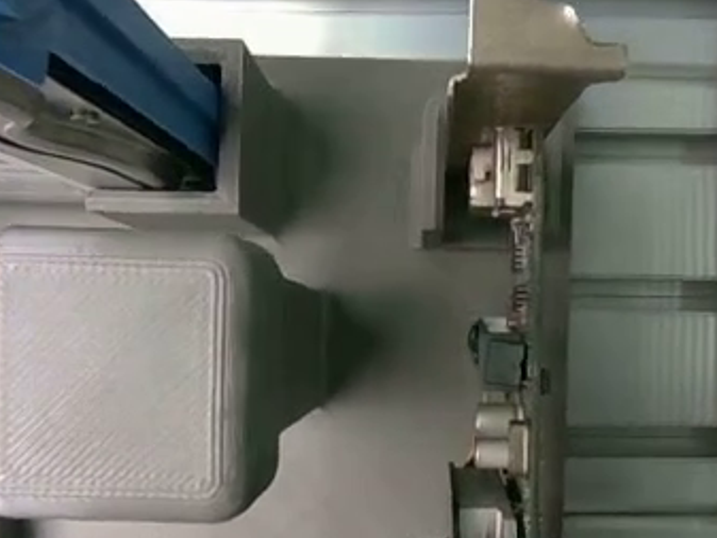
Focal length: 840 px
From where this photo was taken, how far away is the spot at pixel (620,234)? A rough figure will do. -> I'd say 22 cm.
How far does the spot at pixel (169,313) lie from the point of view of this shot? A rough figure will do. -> Around 8 cm.
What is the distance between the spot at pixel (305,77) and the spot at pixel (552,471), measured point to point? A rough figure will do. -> Best guess: 12 cm.
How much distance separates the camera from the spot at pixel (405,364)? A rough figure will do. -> Estimated at 22 cm.
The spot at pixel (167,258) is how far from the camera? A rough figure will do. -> 8 cm or so.
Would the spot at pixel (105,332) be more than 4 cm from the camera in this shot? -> yes
